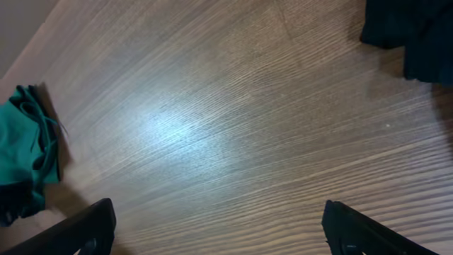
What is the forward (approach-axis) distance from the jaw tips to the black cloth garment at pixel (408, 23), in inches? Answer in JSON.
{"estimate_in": 5.8}
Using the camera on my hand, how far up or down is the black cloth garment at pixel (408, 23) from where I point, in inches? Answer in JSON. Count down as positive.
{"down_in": -2.8}
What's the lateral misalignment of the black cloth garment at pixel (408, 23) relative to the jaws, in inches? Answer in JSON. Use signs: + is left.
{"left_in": -6.3}
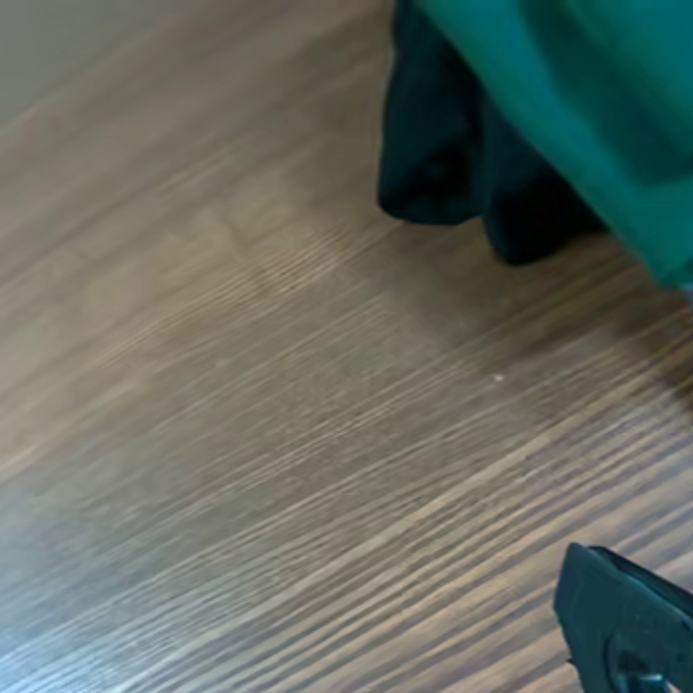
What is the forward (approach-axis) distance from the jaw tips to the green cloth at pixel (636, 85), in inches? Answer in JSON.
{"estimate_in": 4.2}
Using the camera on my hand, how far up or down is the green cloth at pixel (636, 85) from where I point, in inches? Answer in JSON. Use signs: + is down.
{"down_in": -2.6}
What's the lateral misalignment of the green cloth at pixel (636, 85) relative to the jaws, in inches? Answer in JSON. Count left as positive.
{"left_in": -3.7}
